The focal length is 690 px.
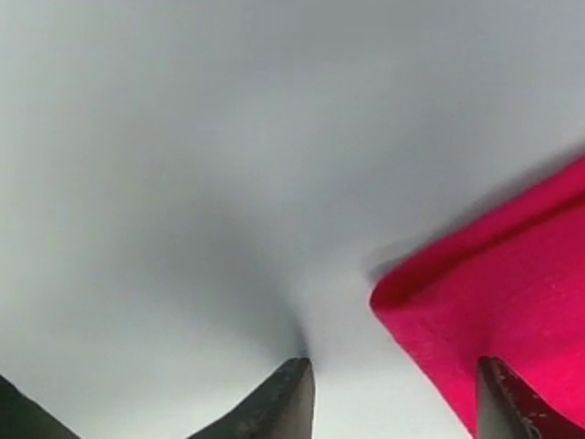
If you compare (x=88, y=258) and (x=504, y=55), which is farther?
(x=88, y=258)

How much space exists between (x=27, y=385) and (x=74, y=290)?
0.031 meters

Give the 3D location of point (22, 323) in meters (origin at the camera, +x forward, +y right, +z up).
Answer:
(0.146, -0.054, -0.021)

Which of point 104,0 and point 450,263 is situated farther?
point 450,263

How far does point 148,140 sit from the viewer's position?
0.404 ft

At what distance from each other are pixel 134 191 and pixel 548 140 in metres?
0.076

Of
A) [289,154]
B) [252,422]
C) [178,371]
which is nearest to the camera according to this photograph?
[252,422]

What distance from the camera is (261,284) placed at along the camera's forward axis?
14.1 cm

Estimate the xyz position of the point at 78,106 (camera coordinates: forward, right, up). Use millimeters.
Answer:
(120, -34, 18)

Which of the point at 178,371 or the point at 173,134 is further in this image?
the point at 178,371

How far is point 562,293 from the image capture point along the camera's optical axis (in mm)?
136

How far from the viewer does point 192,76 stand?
117 millimetres

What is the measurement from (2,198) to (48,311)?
0.027 meters

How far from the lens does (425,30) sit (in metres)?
0.112

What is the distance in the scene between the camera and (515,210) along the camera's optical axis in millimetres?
128

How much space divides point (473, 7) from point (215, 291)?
7.3 centimetres

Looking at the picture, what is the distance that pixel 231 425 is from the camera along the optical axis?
0.103m

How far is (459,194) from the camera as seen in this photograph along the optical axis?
12.9cm

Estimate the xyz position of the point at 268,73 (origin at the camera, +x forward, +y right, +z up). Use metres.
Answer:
(0.116, -0.003, 0.024)

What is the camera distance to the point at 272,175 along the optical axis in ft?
0.417

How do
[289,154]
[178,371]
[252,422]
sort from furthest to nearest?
[178,371]
[289,154]
[252,422]

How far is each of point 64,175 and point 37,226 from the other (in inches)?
0.50
